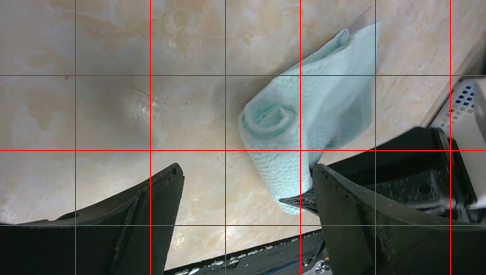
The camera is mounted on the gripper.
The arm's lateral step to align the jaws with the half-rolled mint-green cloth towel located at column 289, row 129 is 1 inch right.
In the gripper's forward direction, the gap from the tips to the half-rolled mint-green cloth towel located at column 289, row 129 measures 1 inch.
